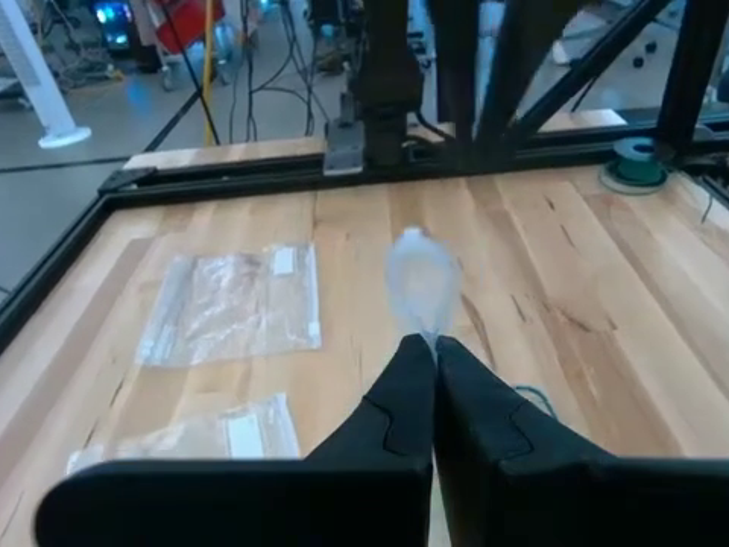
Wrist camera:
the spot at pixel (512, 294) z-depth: 44.0 cm
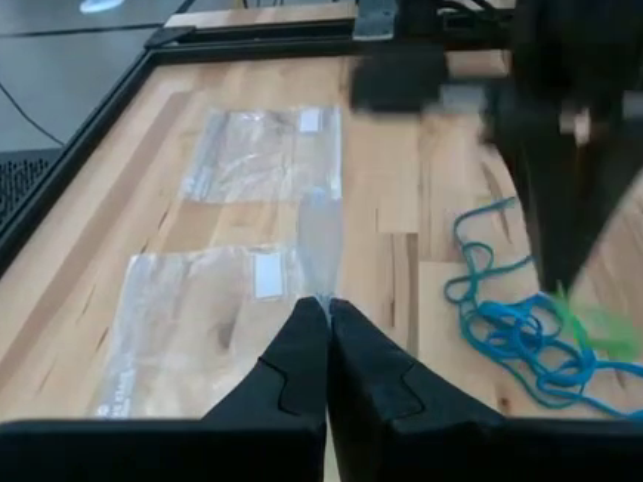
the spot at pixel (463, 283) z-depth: 36.3 cm
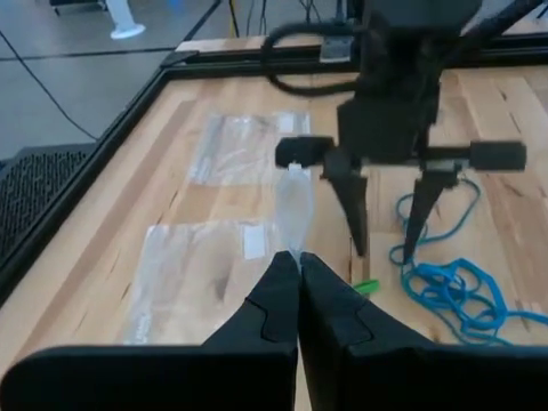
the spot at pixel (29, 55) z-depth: 307.9 cm
